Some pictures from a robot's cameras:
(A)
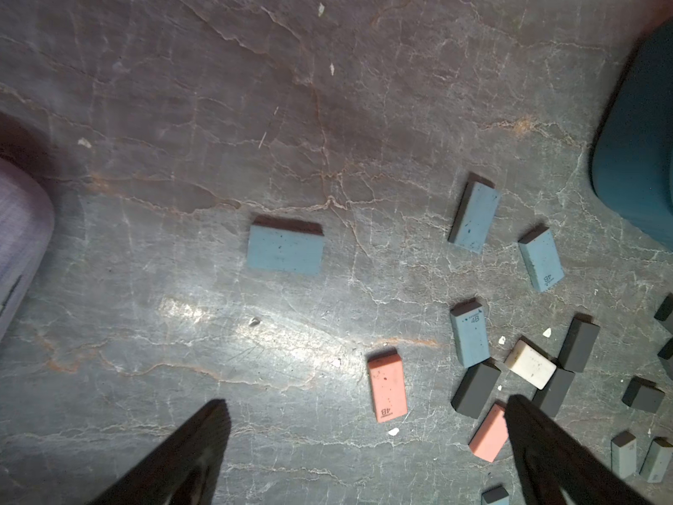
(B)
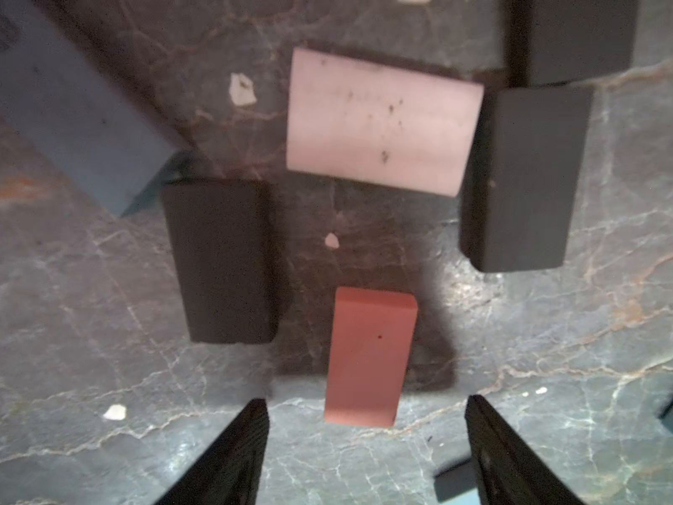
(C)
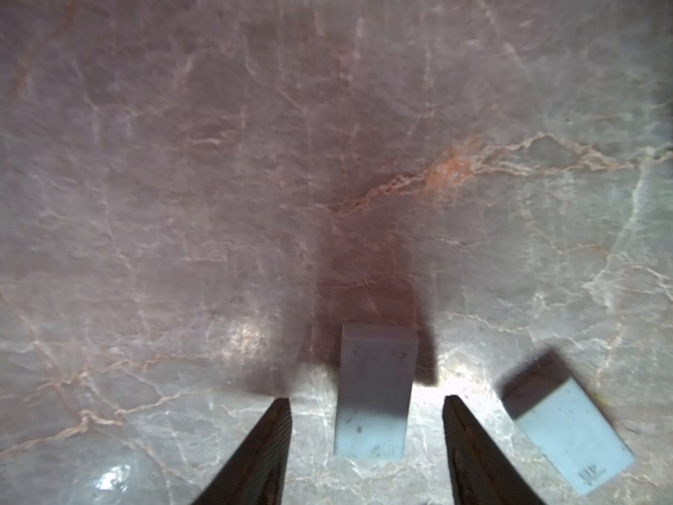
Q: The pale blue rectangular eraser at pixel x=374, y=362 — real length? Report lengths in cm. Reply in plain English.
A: At full length, the pale blue rectangular eraser at pixel x=374, y=362 measures close to 4.7 centimetres.
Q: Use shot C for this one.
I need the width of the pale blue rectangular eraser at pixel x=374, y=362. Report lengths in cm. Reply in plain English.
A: From the image, the width of the pale blue rectangular eraser at pixel x=374, y=362 is estimated at 2.4 centimetres.
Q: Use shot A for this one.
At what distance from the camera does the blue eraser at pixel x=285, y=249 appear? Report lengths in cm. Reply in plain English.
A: The camera depth at the blue eraser at pixel x=285, y=249 is 17.4 centimetres.
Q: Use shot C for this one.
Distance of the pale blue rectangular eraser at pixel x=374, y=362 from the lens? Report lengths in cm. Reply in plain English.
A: Relative to the camera, the pale blue rectangular eraser at pixel x=374, y=362 sits at a depth of 9.1 centimetres.
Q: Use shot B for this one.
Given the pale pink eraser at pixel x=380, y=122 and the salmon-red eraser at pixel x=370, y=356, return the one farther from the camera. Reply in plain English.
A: Checking the pale pink eraser at pixel x=380, y=122 against the salmon-red eraser at pixel x=370, y=356, the farther from the camera turns out to be the salmon-red eraser.
